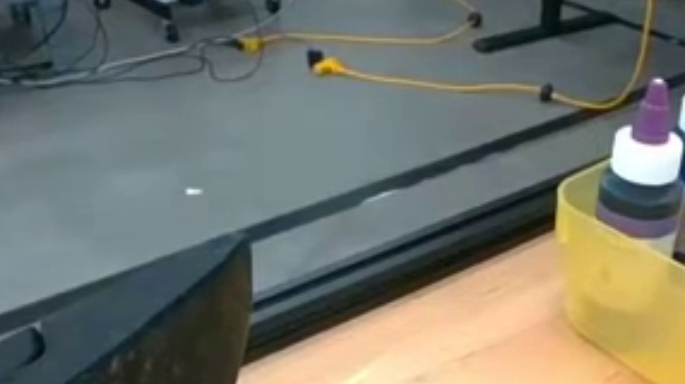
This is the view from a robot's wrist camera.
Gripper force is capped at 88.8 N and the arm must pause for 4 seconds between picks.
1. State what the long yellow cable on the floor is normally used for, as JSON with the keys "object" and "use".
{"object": "yellow cable", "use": "carrying electrical power to equipment"}
2. How much farther off is the spot at pixel (123, 140) than the spot at pixel (162, 375)? Report lengths in metres.
Roughly 2.33 m.
3. how far away is the spot at pixel (46, 51) from the camera in this shot
Report lengths in metres.
Roughly 2.98 m.
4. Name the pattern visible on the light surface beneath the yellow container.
Faint wood grain
5. What distance is the spot at pixel (642, 25) from the camera at? Report lengths in metres.
Roughly 3.00 m.
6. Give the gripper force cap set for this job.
88.8 N
7. Give me the range from the camera to the dark purple bottle near (645, 186). Report lengths in metres.
Roughly 0.30 m.
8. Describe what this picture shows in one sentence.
A yellow container holding a purple-capped bottle sits on a light wooden surface, with a dark gripper part at the lower left and yellow cables lying on a grey floor beyond.
